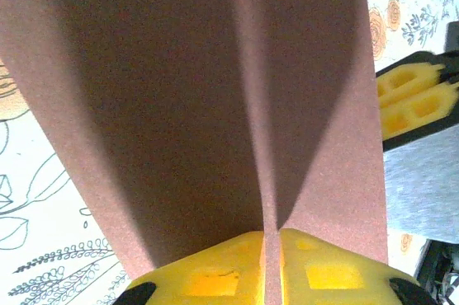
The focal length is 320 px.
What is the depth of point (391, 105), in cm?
12.1
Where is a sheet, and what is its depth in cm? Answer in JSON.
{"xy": [164, 79], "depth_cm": 8.7}
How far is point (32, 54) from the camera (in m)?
0.079
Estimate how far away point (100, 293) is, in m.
0.101
